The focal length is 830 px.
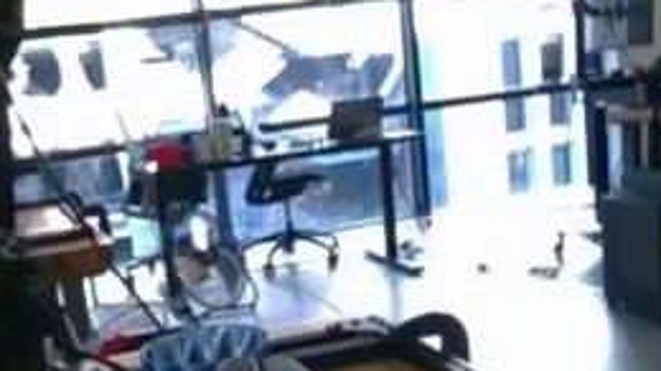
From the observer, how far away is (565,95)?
542.1cm

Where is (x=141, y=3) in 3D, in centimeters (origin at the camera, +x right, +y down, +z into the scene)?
(-107.6, -102.4, 467.3)

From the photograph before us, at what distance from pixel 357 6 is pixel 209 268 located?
179.0 cm

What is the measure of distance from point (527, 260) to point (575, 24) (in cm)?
126.0

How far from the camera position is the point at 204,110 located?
479.0 cm

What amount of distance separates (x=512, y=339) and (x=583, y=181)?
2194 millimetres

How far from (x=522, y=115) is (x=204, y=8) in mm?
2068

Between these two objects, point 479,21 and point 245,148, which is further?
point 479,21

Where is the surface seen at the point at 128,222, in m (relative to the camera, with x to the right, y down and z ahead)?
(-1.114, 0.198, 4.463)

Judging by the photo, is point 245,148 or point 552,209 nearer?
point 245,148

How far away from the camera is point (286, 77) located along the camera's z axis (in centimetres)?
496.1

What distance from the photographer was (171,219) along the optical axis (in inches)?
175.36

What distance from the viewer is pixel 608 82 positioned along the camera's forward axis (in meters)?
4.370

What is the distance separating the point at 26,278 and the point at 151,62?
4120 mm

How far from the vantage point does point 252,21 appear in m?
4.884

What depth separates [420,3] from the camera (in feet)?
17.067

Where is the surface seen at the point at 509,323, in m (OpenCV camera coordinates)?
(0.766, 0.610, 3.746)

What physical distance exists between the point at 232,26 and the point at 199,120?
0.574 meters

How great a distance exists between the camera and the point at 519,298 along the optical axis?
4.145m

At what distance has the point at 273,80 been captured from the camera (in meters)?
4.934

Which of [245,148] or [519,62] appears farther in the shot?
[519,62]
